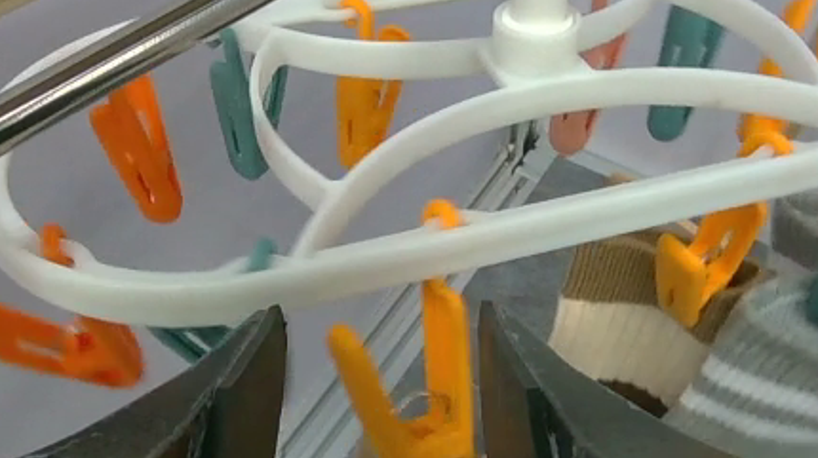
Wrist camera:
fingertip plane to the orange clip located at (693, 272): 5.1 cm
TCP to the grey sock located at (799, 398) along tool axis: 1.9 cm
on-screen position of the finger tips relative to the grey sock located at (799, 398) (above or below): above
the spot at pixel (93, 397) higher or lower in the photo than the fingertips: lower
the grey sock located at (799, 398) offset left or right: right: 12.2 cm
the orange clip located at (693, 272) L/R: right
